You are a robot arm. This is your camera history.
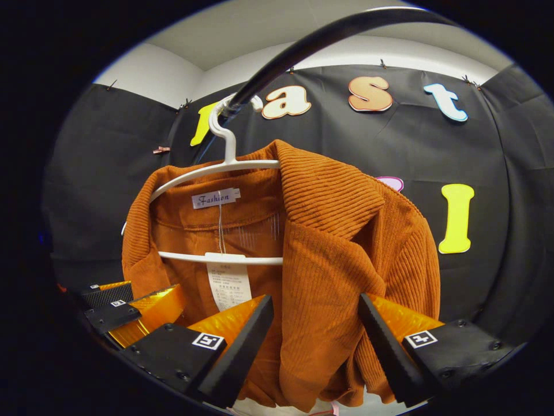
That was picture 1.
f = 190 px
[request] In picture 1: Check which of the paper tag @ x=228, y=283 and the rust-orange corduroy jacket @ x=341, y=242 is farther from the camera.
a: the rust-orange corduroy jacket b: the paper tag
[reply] b: the paper tag
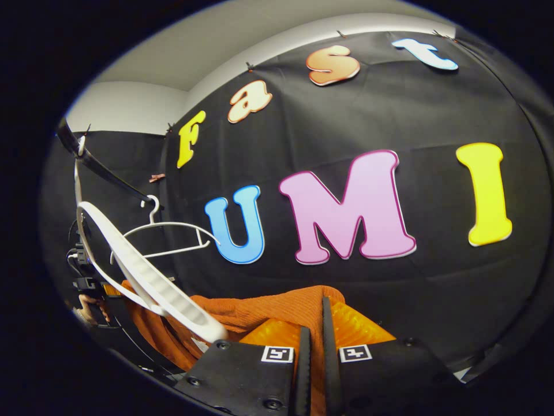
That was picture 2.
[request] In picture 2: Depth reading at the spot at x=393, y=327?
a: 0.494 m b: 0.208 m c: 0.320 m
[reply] c: 0.320 m
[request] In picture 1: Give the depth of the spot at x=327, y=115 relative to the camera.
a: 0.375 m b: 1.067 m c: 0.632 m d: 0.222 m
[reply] c: 0.632 m
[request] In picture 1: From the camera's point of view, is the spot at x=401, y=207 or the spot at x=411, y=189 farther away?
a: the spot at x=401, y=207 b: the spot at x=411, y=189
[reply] b: the spot at x=411, y=189
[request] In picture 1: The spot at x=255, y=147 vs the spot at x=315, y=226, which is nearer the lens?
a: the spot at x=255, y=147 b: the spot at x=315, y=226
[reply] b: the spot at x=315, y=226
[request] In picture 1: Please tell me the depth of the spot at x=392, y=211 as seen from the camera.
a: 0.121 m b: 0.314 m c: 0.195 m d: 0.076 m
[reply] a: 0.121 m
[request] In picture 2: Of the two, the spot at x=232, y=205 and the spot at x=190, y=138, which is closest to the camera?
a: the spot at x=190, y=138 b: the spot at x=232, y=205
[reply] b: the spot at x=232, y=205
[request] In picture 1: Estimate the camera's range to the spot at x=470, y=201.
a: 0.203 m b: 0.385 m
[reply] b: 0.385 m
